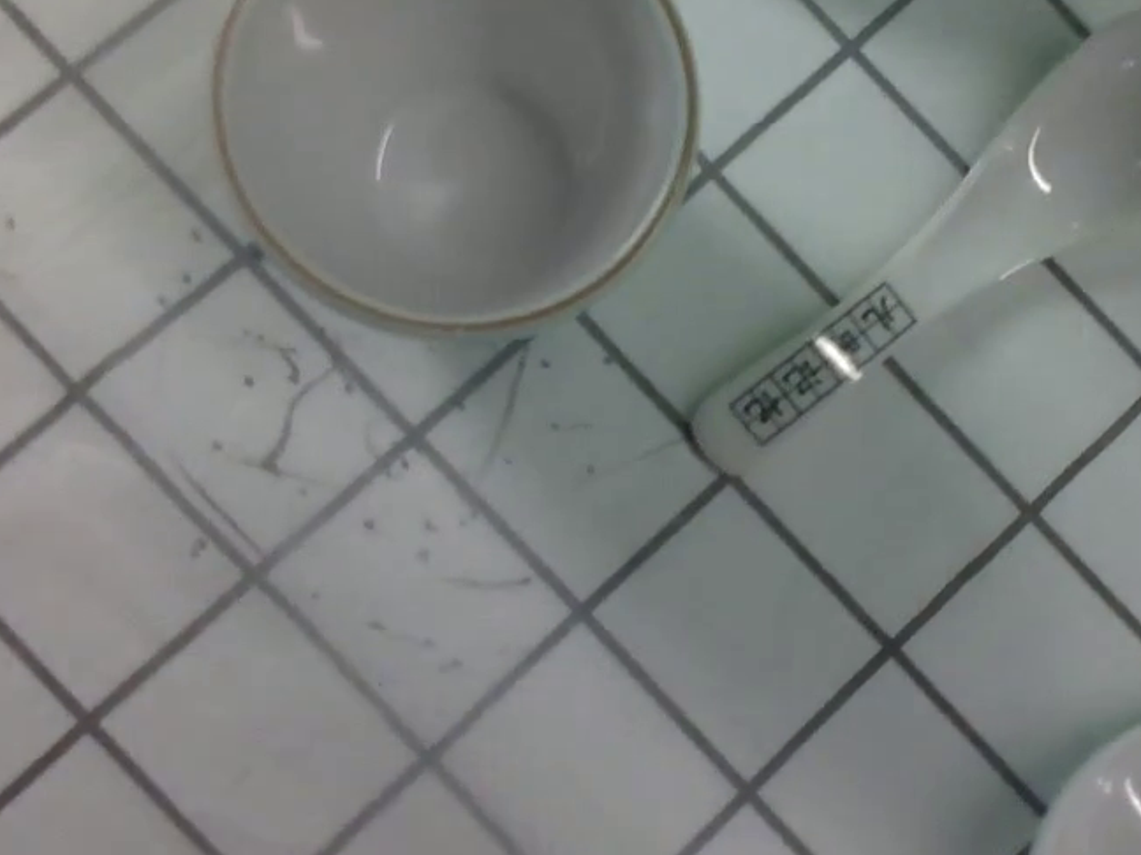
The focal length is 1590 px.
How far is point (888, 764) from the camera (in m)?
0.324
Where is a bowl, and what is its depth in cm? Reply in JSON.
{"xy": [451, 69], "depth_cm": 31.3}
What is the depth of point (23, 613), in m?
0.302
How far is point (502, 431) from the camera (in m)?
0.319
